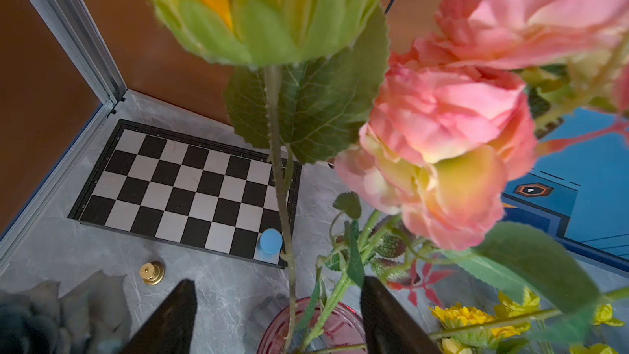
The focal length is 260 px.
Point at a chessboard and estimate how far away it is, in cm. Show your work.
Pixel: (176, 188)
Edges: (176, 243), (200, 138)
Size in pixels = √((200 − 176)² + (243 − 138)²) = 108 px
Actual size ≈ 15.8 cm
Distance = focal length × actual size / size in pixels = 260 × 15.8 / 108 = 38.0 cm
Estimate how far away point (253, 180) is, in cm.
43.1
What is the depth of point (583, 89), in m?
0.07
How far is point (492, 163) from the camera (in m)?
0.08
